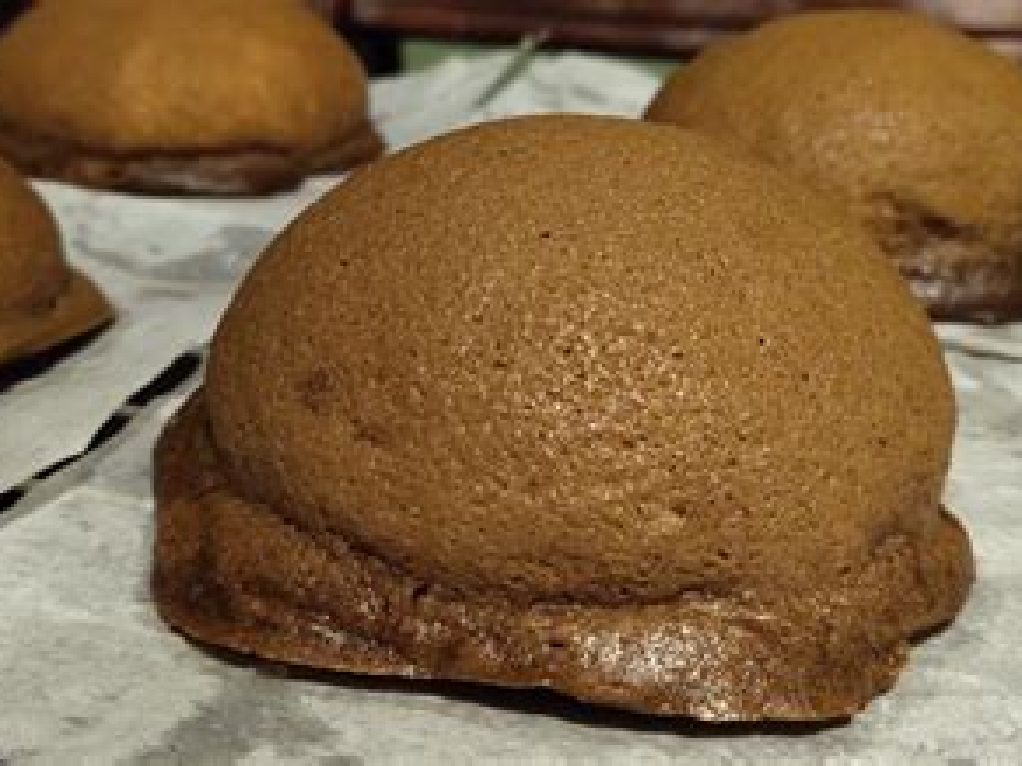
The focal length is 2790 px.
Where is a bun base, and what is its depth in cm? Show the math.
Position in the image: (537, 638)
Opposite edges: (159, 568), (943, 624)
Size in the image = √((943 - 159)² + (624 - 568)²) = 786 px
Physical size ≈ 9.7 cm
Depth = focal length × physical size / size in the image = 2790 × 9.7 / 786 = 34.4 cm
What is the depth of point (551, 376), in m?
0.341
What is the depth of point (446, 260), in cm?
35.2
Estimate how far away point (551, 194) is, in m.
0.355
